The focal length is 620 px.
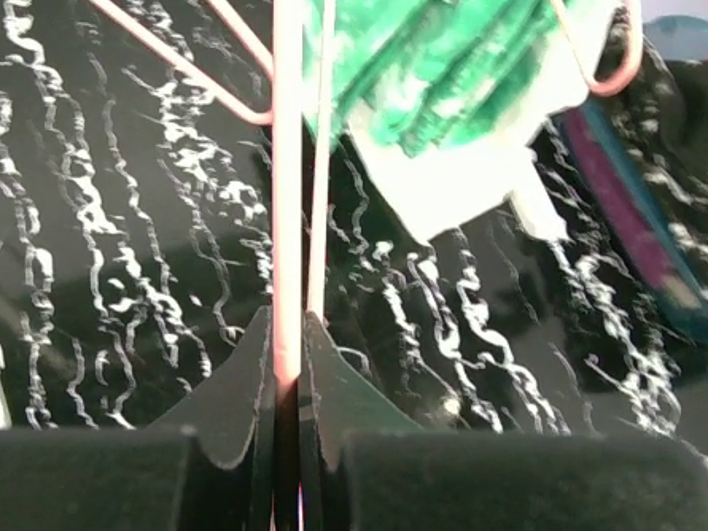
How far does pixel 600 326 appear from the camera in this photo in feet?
2.071

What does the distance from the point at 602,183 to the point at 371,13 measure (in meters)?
0.361

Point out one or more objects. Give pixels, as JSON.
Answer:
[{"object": "bare hanger wire", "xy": [287, 97]}]

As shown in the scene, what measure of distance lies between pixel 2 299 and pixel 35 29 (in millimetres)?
286

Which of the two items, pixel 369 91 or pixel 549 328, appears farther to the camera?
pixel 549 328

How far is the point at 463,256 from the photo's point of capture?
620 mm

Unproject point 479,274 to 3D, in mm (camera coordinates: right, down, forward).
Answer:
(121, 8, 617)

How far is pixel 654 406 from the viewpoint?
61.5 cm

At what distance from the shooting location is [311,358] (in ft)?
0.357

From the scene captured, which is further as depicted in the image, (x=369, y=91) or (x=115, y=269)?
(x=115, y=269)

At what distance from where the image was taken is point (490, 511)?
33 mm

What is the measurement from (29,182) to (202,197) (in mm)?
155

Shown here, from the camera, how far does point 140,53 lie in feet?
2.003

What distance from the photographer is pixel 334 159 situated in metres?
0.624

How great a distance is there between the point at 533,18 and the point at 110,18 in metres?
0.459

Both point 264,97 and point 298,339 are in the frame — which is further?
point 264,97

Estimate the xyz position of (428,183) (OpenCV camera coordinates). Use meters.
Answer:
(0.074, -0.082, 0.628)

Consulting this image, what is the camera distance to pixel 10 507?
30 millimetres
